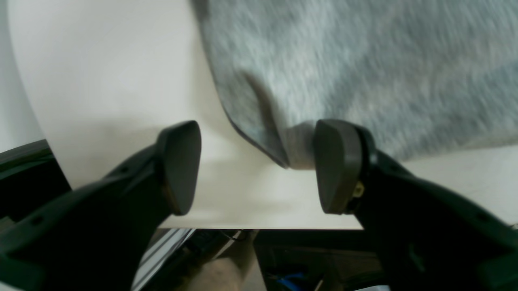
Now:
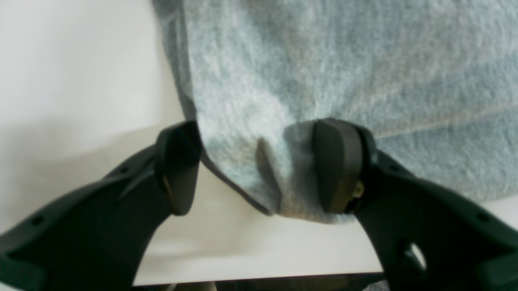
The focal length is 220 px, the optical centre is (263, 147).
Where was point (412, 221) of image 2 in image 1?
on the gripper
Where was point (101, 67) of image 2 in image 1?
[166, 83]
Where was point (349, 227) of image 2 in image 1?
hidden
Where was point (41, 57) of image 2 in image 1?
[131, 79]
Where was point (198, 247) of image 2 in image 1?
[231, 211]
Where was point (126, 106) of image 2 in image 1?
[182, 109]
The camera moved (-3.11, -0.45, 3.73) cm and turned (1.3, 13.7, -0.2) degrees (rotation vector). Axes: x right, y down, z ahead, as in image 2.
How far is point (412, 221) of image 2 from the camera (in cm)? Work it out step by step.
Same point in image 1: it moves with the camera, so can't triangulate
Depth by eye ≈ 6.4 cm
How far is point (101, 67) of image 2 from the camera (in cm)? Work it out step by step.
Same point in image 1: (166, 83)
Lens distortion: small
Corrected for the turn = (166, 83) rotated by (-1.3, -13.7, 0.2) degrees = (96, 79)
Disparity in y = 79 − 67 = 12 px
Pixels from centre = 79 − 147 = -68 px
Depth = (focal length × move down − pixels from centre × move ahead) / disparity = (220 × (-0.45) − (-68) × 3.73) / 12 = (-99 − (-253.64)) / 12 = 154.64 / 12 = 12.9 cm
